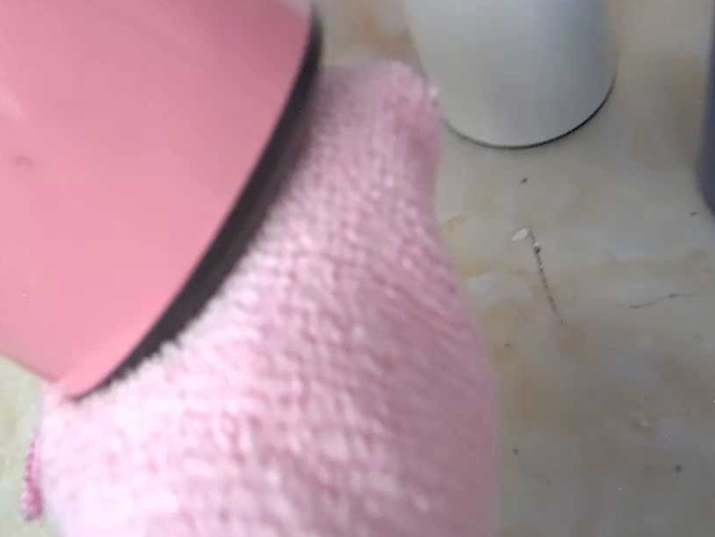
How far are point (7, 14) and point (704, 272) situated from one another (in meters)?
0.230

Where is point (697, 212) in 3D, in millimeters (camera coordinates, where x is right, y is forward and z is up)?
(107, 238, 21)

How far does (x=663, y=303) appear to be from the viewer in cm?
23.1

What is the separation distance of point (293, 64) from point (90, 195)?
2.6 cm

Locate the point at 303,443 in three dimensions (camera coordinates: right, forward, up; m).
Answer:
(-0.005, 0.054, -0.014)

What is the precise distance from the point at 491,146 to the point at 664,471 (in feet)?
0.382

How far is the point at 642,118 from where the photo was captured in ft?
0.837

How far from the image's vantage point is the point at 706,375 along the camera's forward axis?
221 mm

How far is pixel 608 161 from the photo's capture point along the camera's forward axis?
253 millimetres

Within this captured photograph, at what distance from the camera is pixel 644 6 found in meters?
0.272

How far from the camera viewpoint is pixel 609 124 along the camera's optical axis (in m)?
0.258

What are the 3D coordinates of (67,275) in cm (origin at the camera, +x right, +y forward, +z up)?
(-2.8, 5.4, -0.1)

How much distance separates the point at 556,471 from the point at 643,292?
62mm

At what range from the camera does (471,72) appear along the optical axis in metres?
0.227

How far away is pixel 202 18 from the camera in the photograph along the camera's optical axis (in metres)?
0.057

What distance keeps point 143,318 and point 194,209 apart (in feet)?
0.036

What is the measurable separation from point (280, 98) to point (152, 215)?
0.018 meters

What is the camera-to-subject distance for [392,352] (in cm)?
6.2
